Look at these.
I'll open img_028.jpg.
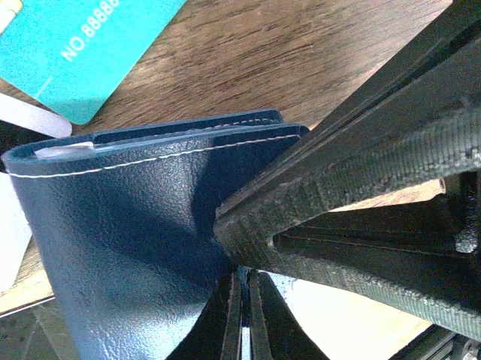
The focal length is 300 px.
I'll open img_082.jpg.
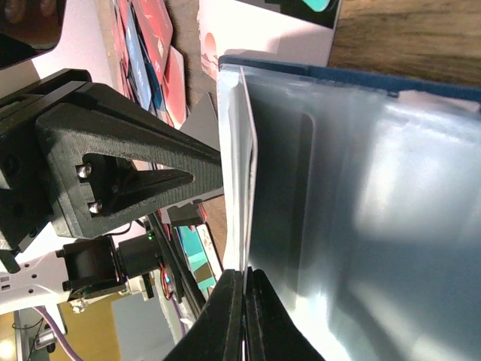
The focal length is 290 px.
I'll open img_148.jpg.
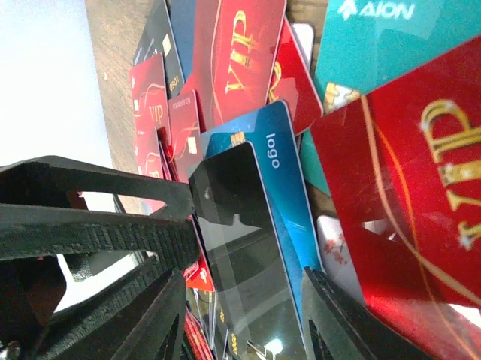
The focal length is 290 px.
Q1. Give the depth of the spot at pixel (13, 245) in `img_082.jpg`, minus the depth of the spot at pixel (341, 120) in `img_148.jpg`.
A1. 4.4 cm

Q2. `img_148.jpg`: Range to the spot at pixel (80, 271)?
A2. About 14.8 cm

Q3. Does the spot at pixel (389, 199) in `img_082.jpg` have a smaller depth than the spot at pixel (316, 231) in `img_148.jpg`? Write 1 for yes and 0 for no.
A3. 1

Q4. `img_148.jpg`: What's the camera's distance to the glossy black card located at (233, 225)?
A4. About 12.9 cm

